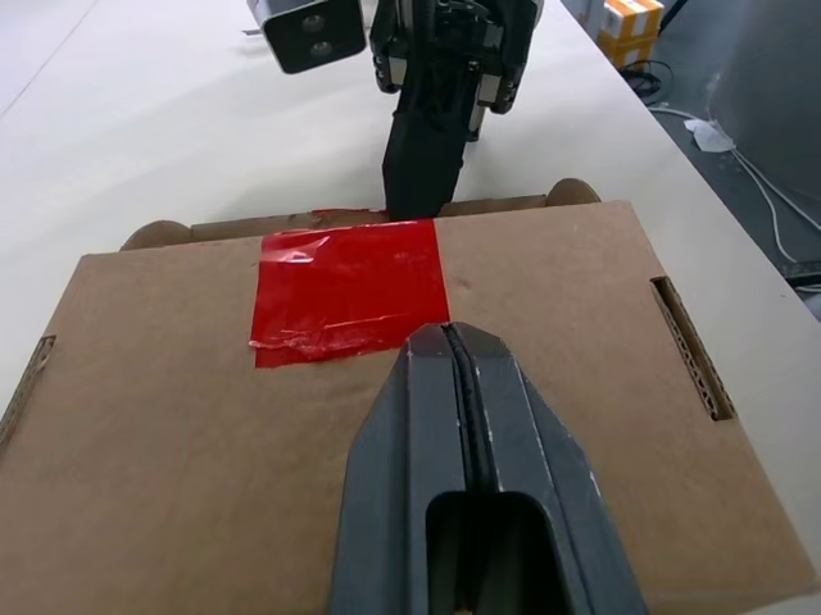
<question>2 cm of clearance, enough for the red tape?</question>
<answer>No.</answer>
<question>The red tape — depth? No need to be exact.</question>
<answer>11 cm.</answer>
